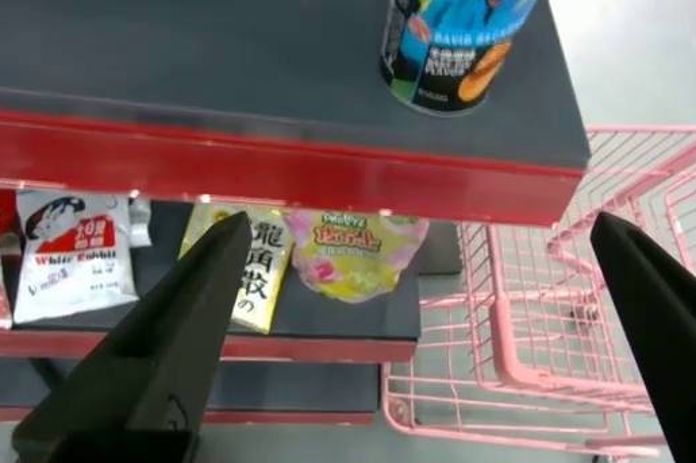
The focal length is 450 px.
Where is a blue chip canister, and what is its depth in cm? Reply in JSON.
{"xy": [448, 35], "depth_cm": 20.4}
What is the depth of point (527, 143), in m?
0.249
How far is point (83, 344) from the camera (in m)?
0.571
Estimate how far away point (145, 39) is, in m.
0.239
